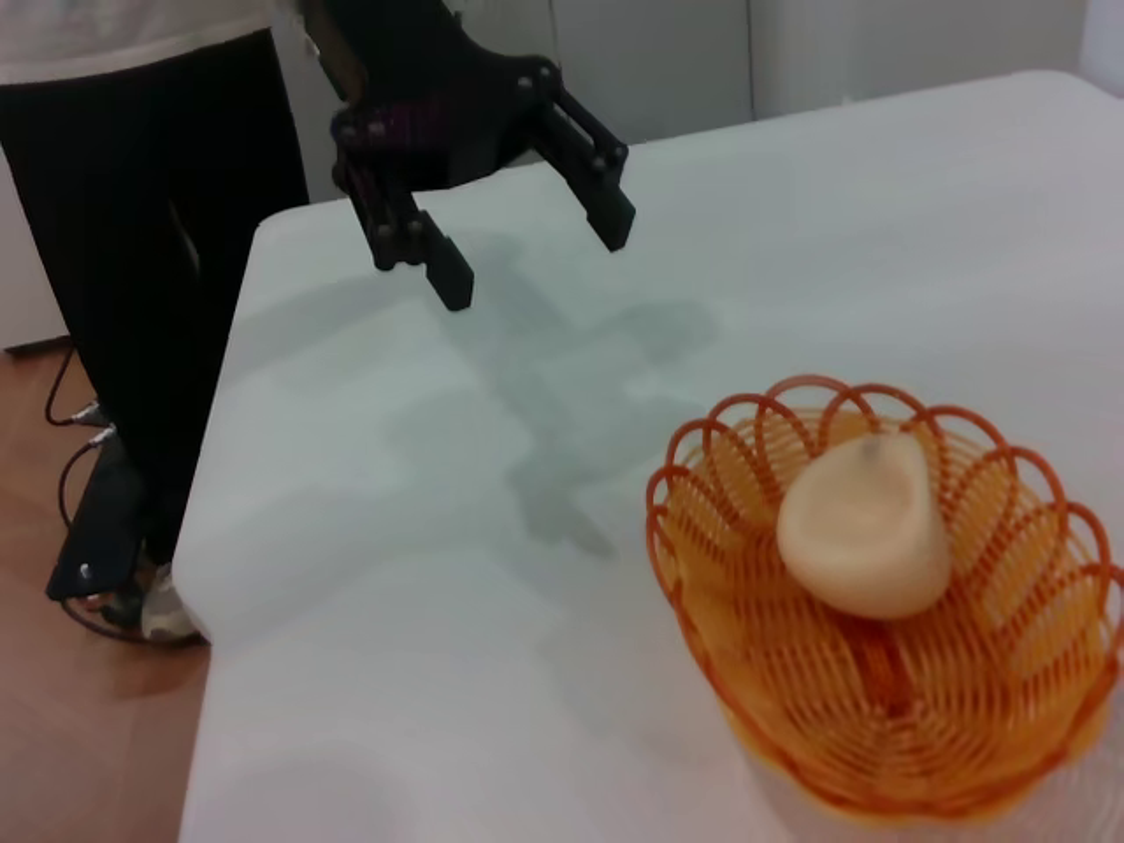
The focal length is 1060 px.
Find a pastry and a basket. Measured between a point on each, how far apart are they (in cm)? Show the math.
Pastry: at (866, 525), depth ≈ 35.2 cm
Basket: at (826, 738), depth ≈ 33.0 cm
Gap across the image ≈ 6.6 cm
Depth gap = 35.2 - 33.0 = 2.2 cm
Straight-line distance = √(gap across the image² + depth gap²) = √(6.6² + 2.2²) = 7.0 cm
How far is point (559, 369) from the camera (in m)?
0.563
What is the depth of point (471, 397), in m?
0.549
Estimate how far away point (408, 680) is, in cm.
39.8
